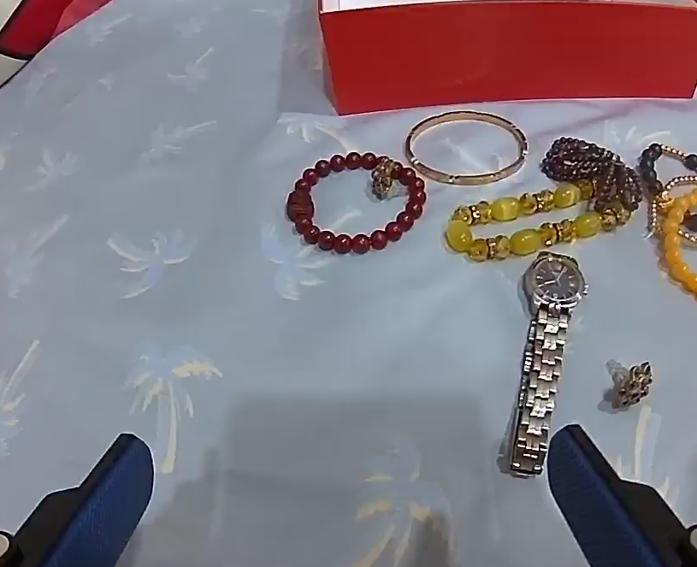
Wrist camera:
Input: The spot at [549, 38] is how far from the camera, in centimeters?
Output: 24.0cm.
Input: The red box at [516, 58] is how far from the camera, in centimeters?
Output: 25.1cm.
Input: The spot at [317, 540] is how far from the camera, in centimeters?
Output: 15.8cm.
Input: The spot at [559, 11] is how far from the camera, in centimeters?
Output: 22.7cm.
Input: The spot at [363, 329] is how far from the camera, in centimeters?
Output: 20.3cm.
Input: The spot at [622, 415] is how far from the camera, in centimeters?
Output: 16.7cm.
